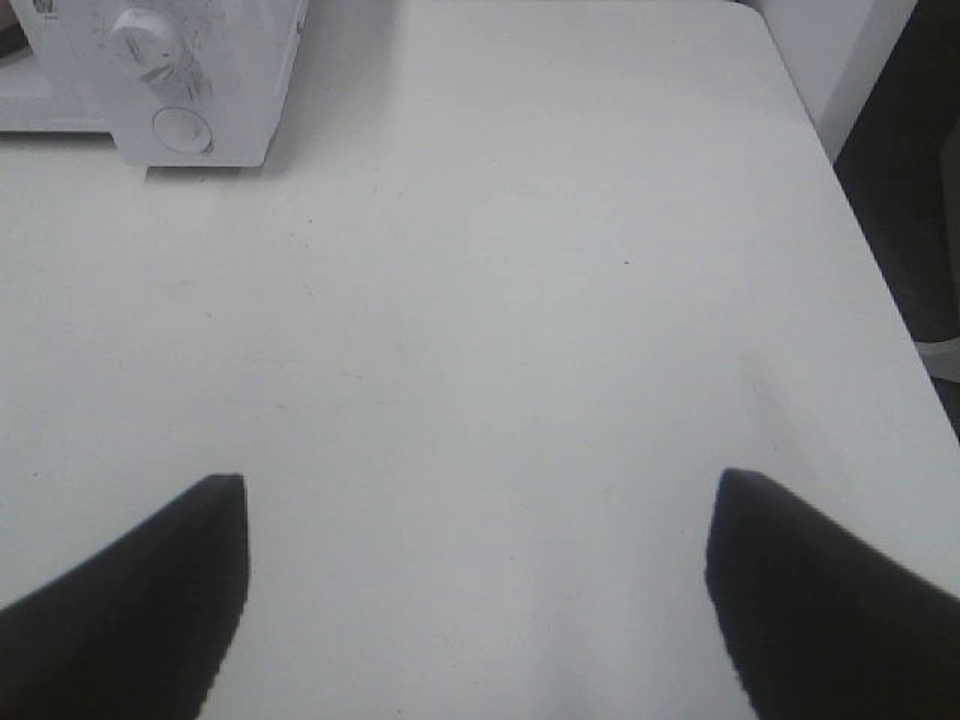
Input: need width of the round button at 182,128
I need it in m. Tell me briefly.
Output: Roughly 0.034 metres.
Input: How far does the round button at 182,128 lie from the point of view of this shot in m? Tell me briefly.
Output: Approximately 0.475 metres.
